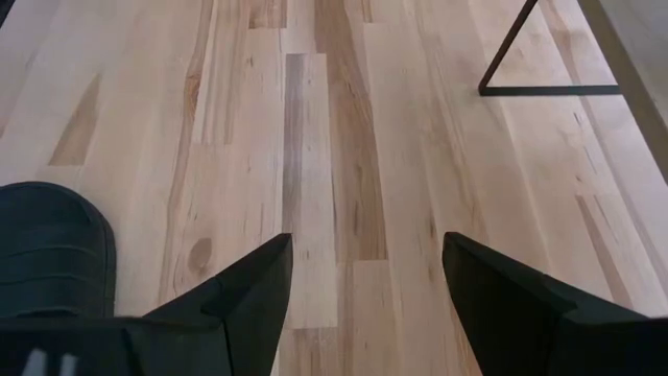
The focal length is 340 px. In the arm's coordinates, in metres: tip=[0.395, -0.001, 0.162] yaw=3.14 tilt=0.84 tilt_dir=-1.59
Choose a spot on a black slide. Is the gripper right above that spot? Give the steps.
Black slide: pixel (56, 235)
Spot straight below the gripper: (351, 315)
Error right in the picture ≈ -0.207 m
Error up in the picture ≈ 0.045 m
Picture right, in the arm's axes = (cos(yaw), sin(yaw)) = (cos(3.14), sin(3.14)) = (-1.000, 0.002)
Picture up, in the arm's axes = (-sin(yaw), cos(yaw)) = (-0.002, -1.000)
Move = error right × picture right + error up × picture up = -0.207 × (-1.000, 0.002) + 0.045 × (-0.002, -1.000) = (0.207, -0.045) m
Target = tip + move = (0.395, -0.001) + (0.207, -0.045) = (0.602, -0.046) m
Distance to move = √(0.207² + (-0.045)²) = 0.212 m
Lined up (within 0.02 m)? 0.212 ≥ 0.02, so no
